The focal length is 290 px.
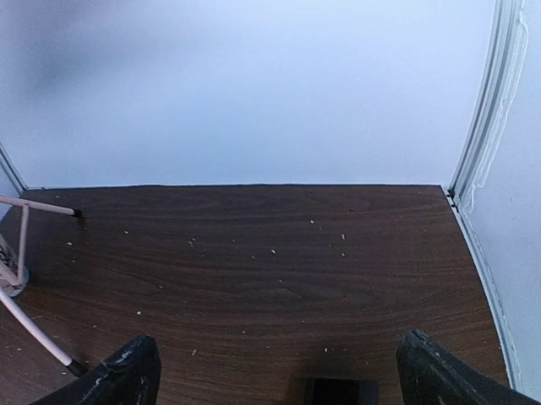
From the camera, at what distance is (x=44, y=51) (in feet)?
1.295

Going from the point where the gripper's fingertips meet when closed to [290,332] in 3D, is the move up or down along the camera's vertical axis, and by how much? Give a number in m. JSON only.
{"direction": "down", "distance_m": 0.113}

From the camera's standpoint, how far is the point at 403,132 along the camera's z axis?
0.459 m

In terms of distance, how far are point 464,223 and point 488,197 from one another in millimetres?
68

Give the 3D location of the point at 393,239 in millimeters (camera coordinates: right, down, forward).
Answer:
(192, 62, 433)

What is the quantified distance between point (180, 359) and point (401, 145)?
19.29 inches

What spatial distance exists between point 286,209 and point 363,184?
0.161 m

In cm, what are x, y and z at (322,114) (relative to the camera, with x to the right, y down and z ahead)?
(8.0, -14.3, 45.7)

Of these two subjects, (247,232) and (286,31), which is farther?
(247,232)

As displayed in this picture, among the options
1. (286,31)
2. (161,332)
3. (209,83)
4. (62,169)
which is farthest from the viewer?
(62,169)

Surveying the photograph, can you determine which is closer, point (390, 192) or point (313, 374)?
point (313, 374)

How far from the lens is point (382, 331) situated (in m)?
0.324

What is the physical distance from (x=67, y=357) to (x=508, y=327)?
62.4 cm

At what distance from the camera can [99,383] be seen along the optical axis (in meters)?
0.056

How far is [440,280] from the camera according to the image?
36.5 centimetres

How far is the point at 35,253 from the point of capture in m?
0.456

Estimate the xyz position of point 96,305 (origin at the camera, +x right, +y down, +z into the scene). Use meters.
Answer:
(-0.280, 0.165, 0.373)

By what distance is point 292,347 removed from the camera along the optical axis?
1.056 ft

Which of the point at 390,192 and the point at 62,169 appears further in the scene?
the point at 62,169

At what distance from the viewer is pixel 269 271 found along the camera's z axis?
1.344 ft

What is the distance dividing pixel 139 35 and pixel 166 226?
0.340m

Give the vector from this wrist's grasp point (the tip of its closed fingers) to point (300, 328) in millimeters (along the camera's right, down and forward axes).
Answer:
(32, 109, 249)

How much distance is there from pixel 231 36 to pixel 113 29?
0.213 m

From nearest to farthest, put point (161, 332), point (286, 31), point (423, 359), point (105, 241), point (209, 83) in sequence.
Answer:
1. point (423, 359)
2. point (161, 332)
3. point (286, 31)
4. point (209, 83)
5. point (105, 241)

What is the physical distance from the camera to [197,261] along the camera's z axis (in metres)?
0.431

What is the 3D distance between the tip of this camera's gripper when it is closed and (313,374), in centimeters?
25.6

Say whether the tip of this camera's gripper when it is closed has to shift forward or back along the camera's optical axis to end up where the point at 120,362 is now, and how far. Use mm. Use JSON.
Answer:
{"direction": "back", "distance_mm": 23}
